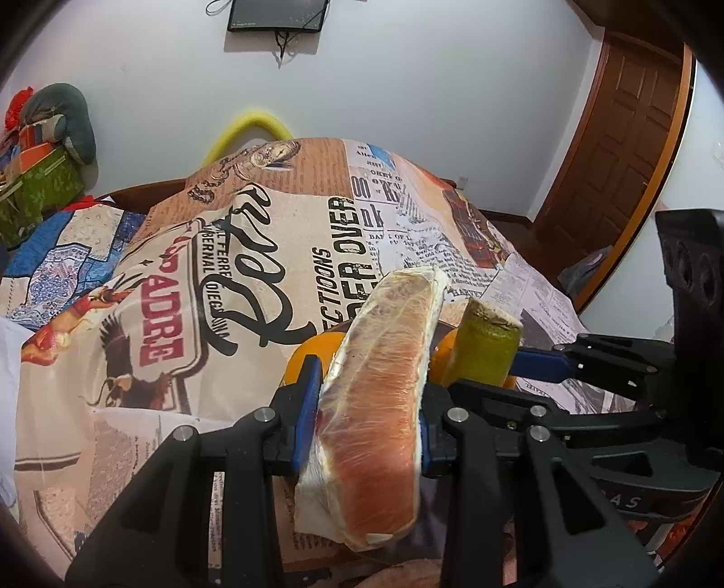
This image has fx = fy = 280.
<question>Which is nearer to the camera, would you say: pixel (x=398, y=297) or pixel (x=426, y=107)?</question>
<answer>pixel (x=398, y=297)</answer>
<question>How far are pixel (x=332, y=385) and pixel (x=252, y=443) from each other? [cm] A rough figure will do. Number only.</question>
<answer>4</answer>
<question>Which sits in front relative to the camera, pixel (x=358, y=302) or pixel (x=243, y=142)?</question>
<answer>pixel (x=358, y=302)</answer>
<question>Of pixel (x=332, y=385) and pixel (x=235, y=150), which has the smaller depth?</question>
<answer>pixel (x=332, y=385)</answer>
